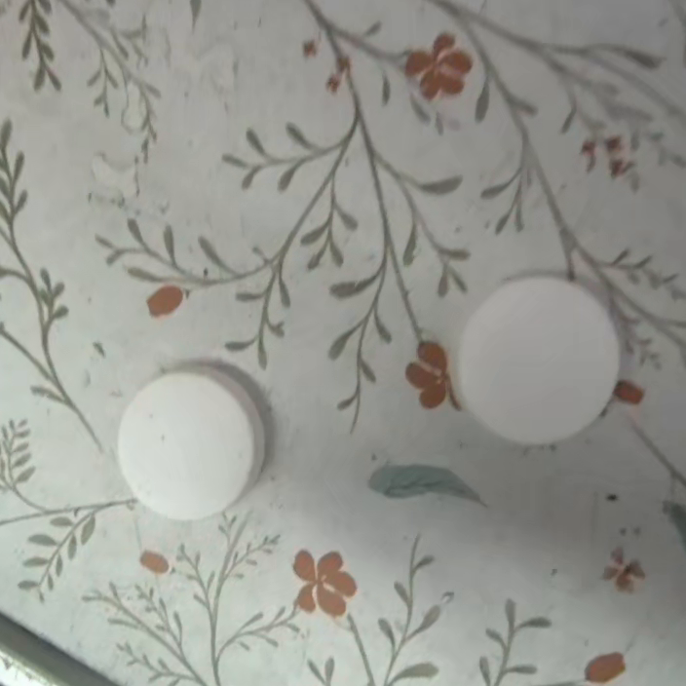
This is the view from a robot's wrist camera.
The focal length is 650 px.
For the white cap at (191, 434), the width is 0.040 meters.
